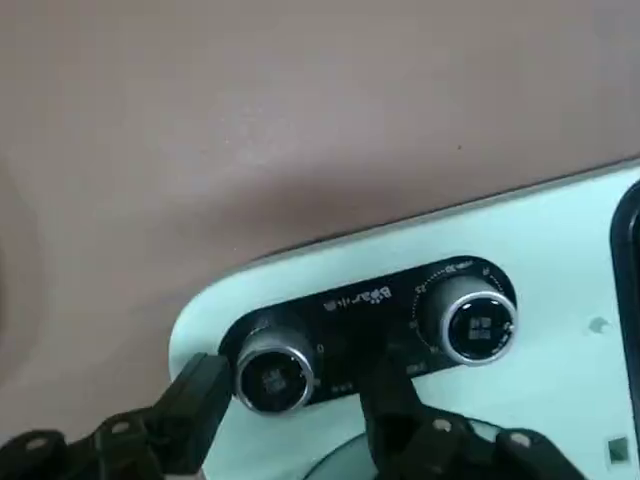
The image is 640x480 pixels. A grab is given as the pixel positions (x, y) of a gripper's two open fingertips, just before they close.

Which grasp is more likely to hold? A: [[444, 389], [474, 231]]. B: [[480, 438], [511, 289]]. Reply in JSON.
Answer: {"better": "A", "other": "slips"}

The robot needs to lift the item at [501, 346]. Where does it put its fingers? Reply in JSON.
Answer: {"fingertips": [[412, 359], [506, 265]]}

